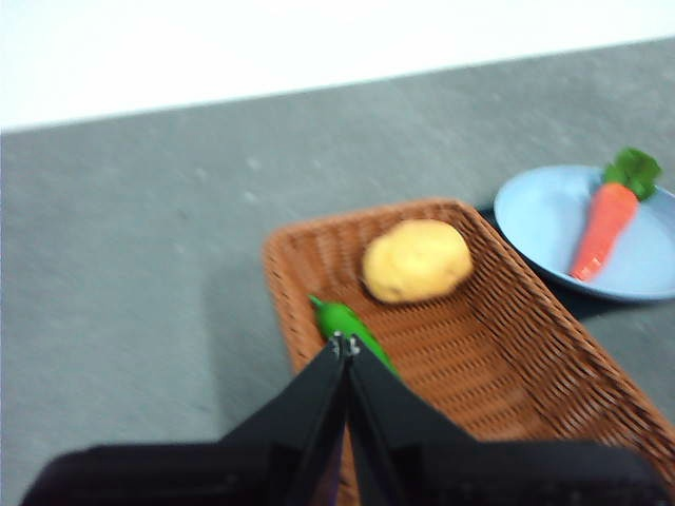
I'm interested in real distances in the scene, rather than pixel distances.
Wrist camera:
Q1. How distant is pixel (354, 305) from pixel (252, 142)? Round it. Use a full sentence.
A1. The direct distance between pixel (252, 142) and pixel (354, 305) works out to 34 centimetres.

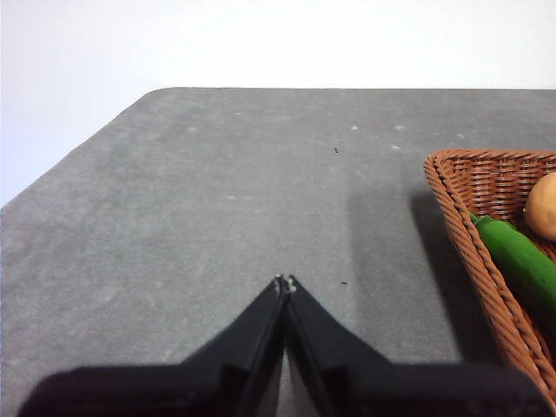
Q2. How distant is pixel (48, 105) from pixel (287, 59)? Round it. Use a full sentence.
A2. The direct distance between pixel (287, 59) and pixel (48, 105) works out to 48 centimetres.

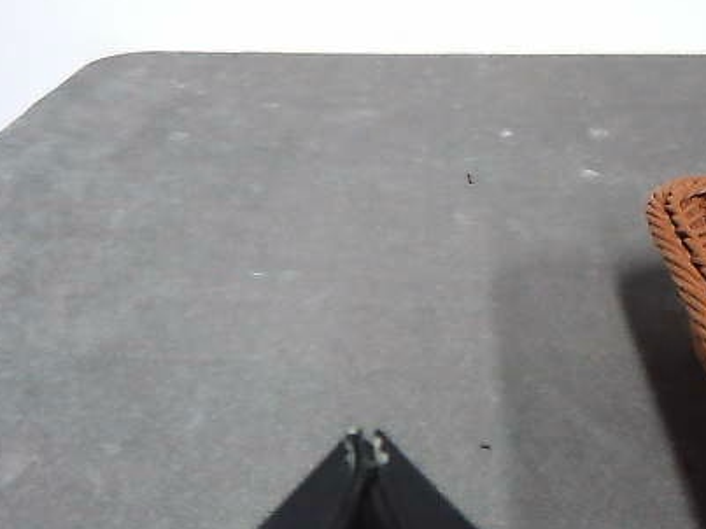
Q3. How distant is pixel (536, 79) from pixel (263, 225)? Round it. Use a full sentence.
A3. The direct distance between pixel (263, 225) and pixel (536, 79) works out to 33 centimetres.

